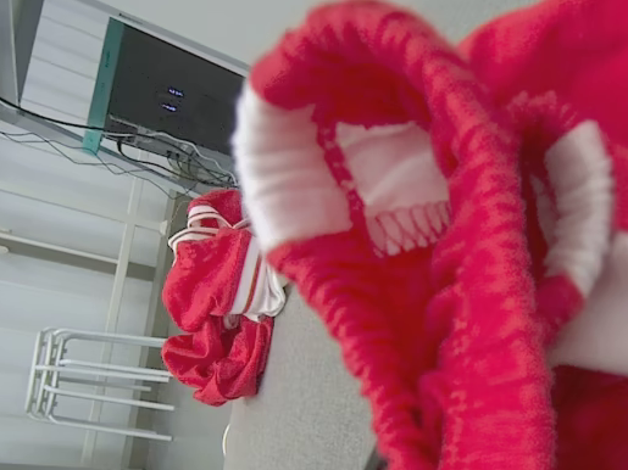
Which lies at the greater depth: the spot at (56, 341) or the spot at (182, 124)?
The spot at (56, 341) is further away.
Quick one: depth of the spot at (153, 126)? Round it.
Somewhere near 2.0m.
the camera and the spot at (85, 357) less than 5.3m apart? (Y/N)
Y
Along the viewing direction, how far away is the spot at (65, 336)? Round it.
I'd say 2.5m.
